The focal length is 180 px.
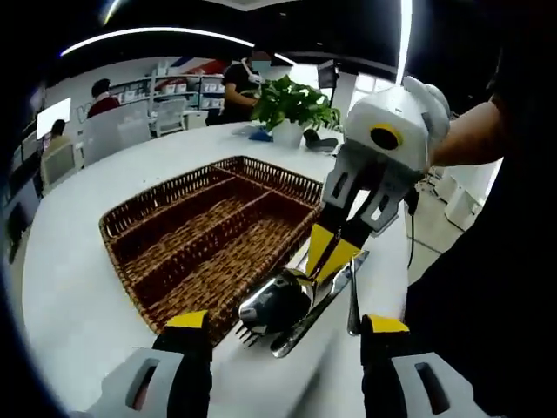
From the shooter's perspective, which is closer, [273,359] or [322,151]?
[273,359]

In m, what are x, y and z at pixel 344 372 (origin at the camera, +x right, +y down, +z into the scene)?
(0.070, 0.186, 0.174)

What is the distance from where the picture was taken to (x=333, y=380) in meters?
0.165

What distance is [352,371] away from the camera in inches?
6.83

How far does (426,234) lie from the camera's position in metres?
1.834

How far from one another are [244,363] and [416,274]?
1.686m

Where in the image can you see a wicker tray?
[210,239]

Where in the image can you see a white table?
(69, 305)

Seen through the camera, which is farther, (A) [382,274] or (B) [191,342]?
(A) [382,274]

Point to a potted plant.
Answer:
(291, 109)

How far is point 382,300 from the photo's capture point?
27.1 cm

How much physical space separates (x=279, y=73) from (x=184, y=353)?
18.997ft

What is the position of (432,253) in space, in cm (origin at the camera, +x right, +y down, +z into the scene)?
(156.9, 29.5, 156.5)

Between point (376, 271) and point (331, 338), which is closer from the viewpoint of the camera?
point (331, 338)

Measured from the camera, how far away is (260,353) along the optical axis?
0.630ft

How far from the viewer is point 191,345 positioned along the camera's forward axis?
0.234ft

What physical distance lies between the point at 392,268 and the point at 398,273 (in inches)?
0.66

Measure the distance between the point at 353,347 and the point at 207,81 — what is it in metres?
5.459

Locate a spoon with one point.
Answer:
(278, 302)

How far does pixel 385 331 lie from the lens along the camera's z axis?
7.4cm

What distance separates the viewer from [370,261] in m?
0.341
